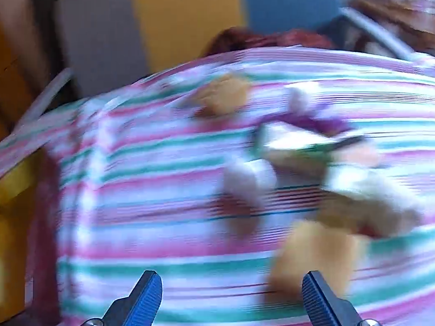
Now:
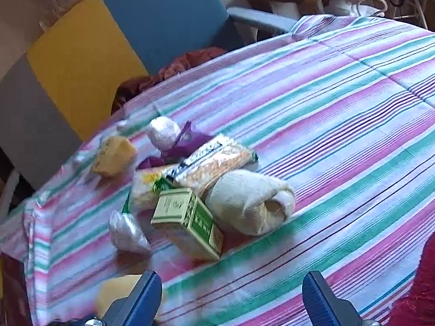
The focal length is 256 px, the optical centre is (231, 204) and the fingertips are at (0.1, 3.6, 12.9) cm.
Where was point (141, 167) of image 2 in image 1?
[273, 120]
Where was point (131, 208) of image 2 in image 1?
[262, 157]
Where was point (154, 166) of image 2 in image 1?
[296, 126]
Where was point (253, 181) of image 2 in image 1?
[399, 188]
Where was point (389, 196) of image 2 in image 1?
out of view
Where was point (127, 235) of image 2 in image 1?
[250, 183]
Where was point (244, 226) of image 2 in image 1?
[383, 224]
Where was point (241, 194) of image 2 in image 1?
[392, 194]
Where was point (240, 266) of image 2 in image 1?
[362, 259]
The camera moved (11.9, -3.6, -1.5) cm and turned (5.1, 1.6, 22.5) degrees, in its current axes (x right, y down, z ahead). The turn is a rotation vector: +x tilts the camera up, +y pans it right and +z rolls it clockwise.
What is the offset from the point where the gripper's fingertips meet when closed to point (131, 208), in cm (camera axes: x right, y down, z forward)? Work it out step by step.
Match in image 1: (262, 157)
Lens distortion: small
Without the rotation = (262, 157) rotated by (-5.1, -1.6, -22.5) degrees = (239, 173)
Disparity in x = 239 − 131 = 108 px
Pixels from centre = 239 − 231 = 8 px
Depth = (focal length × move right − pixels from centre × move ahead) ÷ disparity = (256 × 11.9 − 8 × (-1.5)) ÷ 108 = (3046.4 − (-12)) ÷ 108 = 3058.4 ÷ 108 = 28.3 cm
Right of the camera ≈ -11.7 cm
Down from the camera ≈ 0.4 cm
Offset = (right, down, depth) − fingertips = (-11.7, 0.4, 28.3) − (0.1, 3.6, 12.9) = (-11.8, -3.2, 15.4) cm
Between the fingers? no
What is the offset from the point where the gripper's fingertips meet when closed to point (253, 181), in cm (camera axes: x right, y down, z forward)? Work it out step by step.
Match in image 1: (399, 188)
Lens distortion: too large to triangulate
Depth by eye ≈ 22.0 cm
Right of the camera = (x − centre x) × depth ÷ focal length = (253 − 231) × 22.0 ÷ 256 = 1.9 cm
Down from the camera = (y − centre y) × depth ÷ focal length = (181 − 204) × 22.0 ÷ 256 = -2.0 cm
Offset = (right, down, depth) − fingertips = (1.9, -2.0, 22.0) − (0.1, 3.6, 12.9) = (1.8, -5.6, 9.1) cm
Between the fingers? no
